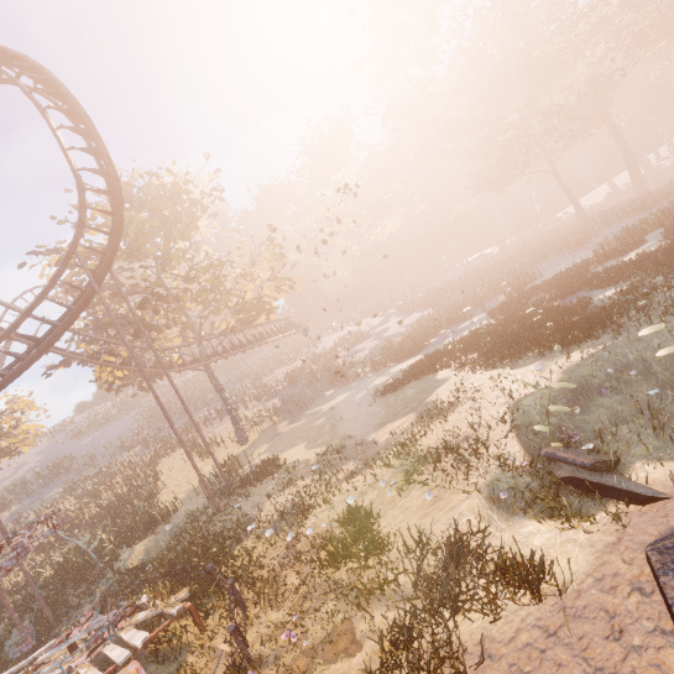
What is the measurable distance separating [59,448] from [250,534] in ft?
187

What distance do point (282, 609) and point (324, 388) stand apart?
2438 cm

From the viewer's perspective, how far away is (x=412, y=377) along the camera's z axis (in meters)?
19.6

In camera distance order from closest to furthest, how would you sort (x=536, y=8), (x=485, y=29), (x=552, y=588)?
(x=552, y=588), (x=536, y=8), (x=485, y=29)

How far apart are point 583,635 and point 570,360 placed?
7165 mm

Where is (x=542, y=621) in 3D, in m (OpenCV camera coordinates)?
(2.71, 3.74, 5.20)

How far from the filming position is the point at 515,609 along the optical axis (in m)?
5.60

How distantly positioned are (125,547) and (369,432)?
12.4 m

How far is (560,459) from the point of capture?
7.39m

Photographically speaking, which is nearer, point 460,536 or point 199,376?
point 460,536

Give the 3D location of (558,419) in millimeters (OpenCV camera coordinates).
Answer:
(5163, 1923, 9115)

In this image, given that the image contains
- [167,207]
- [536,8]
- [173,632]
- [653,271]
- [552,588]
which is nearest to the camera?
[552,588]

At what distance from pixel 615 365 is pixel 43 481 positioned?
52.4 meters

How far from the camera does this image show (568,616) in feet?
16.6

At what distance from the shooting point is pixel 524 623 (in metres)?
5.31

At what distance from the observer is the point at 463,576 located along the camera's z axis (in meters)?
6.15

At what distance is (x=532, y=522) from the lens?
23.2 feet

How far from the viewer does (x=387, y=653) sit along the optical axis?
5.74 m

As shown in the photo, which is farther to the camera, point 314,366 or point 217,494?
point 314,366

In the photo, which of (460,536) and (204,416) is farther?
(204,416)

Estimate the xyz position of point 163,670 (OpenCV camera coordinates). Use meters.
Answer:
(-3.62, 7.01, 8.51)

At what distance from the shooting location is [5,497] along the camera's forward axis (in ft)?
144

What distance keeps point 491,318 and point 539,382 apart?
1448 centimetres
